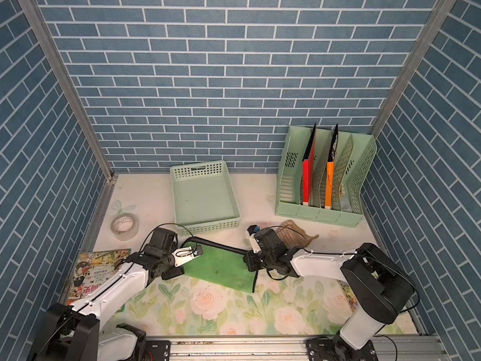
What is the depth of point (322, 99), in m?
0.979
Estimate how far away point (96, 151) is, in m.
1.142
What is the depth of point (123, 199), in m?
1.141
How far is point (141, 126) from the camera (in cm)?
106.6
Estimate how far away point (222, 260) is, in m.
0.936
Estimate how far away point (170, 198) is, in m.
1.139
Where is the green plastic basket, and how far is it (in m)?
(204, 200), 1.127 m
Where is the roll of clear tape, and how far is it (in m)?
(125, 227), 1.030 m
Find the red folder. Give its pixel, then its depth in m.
(307, 165), 0.880 m
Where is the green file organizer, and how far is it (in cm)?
(327, 171), 86.4 cm
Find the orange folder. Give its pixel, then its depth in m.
(331, 162), 0.849 m
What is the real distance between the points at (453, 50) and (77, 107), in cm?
124.2
